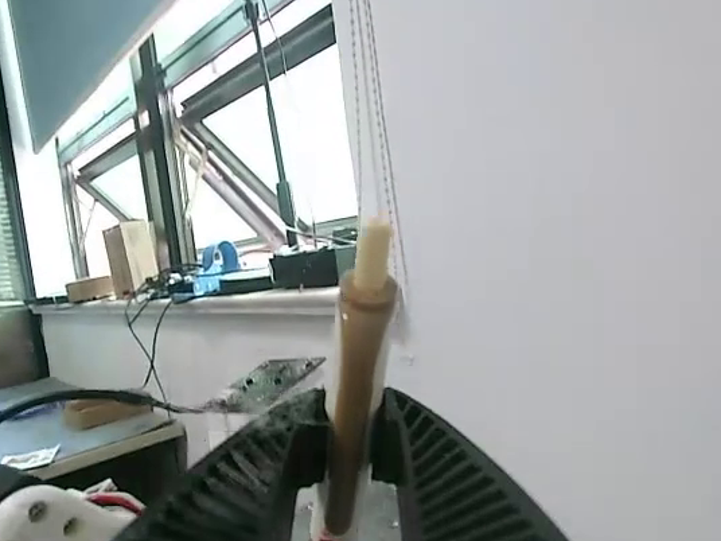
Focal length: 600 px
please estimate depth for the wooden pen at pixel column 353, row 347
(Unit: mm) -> 114 mm
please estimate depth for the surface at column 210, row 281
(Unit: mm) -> 1217 mm
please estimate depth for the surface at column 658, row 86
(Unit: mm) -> 498 mm
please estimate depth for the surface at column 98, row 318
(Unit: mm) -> 1817 mm
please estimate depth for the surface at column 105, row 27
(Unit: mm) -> 1433 mm
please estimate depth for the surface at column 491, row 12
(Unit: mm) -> 621 mm
